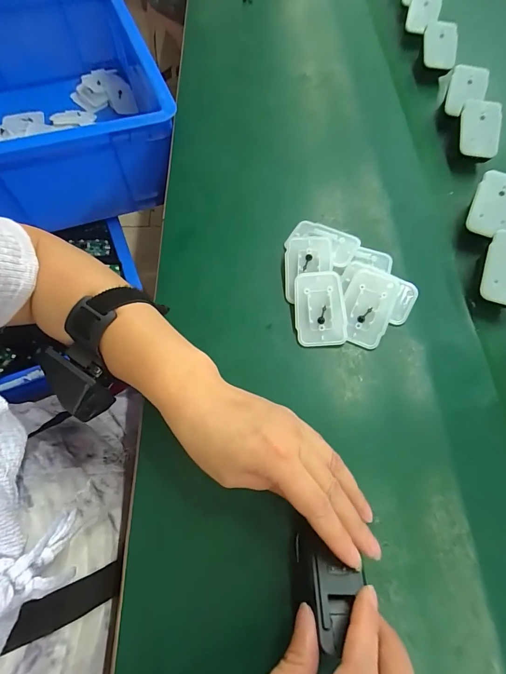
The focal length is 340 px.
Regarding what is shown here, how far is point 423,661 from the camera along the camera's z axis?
8.36 inches

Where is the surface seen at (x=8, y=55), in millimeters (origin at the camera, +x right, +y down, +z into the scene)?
(-417, -479, 571)

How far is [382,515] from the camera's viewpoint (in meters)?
0.25

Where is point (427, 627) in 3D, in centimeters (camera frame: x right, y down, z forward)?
(11.4, 19.0, 21.9)

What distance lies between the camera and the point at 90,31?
0.55 metres

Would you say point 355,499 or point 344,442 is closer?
point 355,499

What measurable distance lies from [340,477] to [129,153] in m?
0.46

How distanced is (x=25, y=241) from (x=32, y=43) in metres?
0.57

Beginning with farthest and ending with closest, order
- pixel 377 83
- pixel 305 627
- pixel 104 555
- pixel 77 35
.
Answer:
pixel 77 35 > pixel 377 83 > pixel 104 555 > pixel 305 627

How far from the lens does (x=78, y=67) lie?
61.2 centimetres

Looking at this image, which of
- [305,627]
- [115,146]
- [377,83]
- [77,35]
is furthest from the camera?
[77,35]

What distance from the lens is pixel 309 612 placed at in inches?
7.87

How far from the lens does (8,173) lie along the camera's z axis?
415 millimetres

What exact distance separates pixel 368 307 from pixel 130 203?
398 mm

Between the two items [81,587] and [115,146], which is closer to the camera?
[81,587]

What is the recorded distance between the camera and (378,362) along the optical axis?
29.4 cm

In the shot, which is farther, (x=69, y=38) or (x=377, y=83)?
(x=69, y=38)

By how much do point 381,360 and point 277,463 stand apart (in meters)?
0.15

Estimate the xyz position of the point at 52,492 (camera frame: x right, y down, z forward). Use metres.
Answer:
(-0.165, 0.128, 0.276)

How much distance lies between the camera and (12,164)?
1.331 feet

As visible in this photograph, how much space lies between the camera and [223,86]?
18.47 inches

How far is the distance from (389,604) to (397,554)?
30 millimetres

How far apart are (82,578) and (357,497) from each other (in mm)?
214
